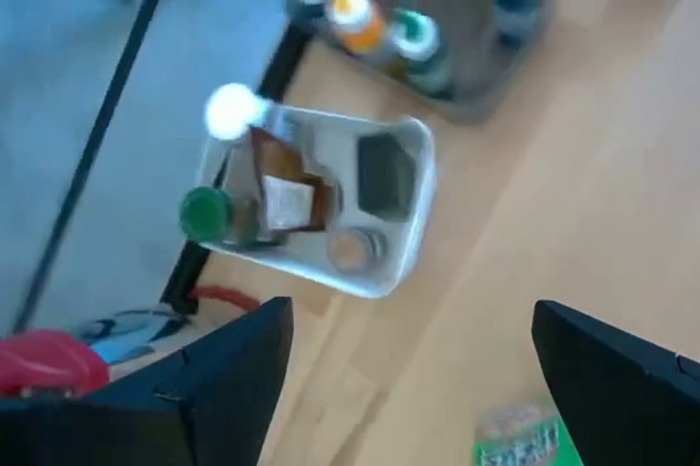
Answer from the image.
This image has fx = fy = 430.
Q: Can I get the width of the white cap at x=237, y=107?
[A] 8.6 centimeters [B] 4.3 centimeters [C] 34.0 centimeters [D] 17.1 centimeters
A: B
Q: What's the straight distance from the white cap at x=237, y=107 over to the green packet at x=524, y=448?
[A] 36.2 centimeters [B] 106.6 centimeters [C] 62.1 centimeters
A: A
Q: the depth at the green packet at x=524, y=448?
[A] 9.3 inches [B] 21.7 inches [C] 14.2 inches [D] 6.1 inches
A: C
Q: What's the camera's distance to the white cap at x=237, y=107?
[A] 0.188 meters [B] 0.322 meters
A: B
